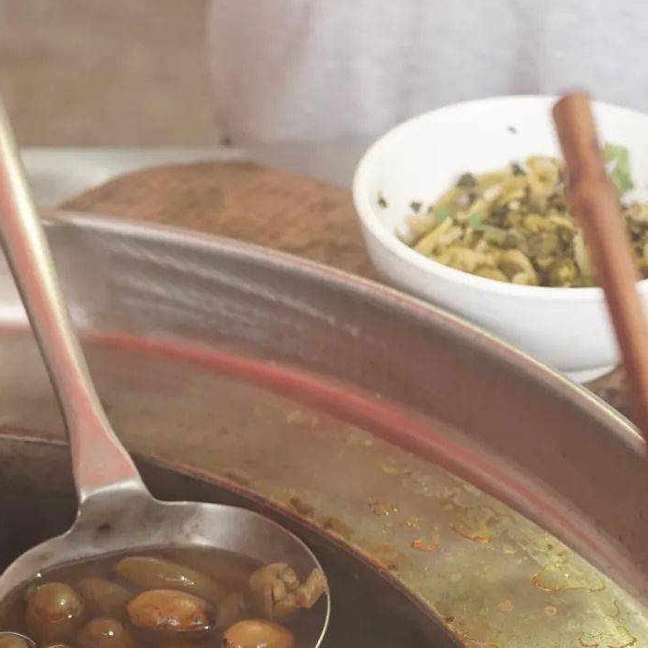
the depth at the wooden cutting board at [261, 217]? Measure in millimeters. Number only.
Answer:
1015
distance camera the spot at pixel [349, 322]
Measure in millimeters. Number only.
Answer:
880
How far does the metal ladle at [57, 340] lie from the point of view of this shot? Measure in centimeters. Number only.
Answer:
83.1
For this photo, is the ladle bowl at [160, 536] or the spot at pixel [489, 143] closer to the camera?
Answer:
ladle bowl at [160, 536]
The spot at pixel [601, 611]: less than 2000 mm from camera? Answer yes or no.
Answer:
yes
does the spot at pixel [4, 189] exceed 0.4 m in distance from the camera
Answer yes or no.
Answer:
yes
